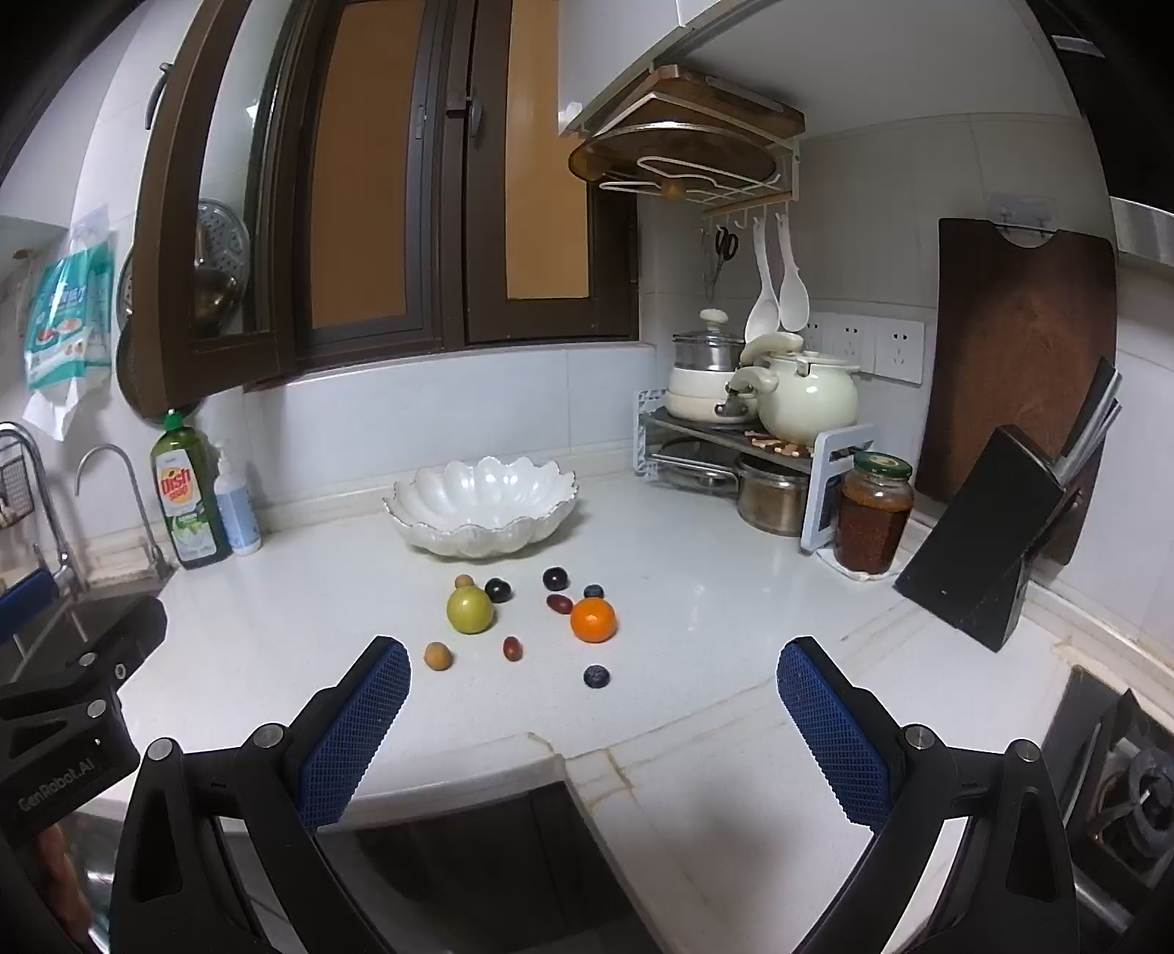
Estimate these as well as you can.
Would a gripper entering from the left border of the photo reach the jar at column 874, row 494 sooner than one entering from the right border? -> no
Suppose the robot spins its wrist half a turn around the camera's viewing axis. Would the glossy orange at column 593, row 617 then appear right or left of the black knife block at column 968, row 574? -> right
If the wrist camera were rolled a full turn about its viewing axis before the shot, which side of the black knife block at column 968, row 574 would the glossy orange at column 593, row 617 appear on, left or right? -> left
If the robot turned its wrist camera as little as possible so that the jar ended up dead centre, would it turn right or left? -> right
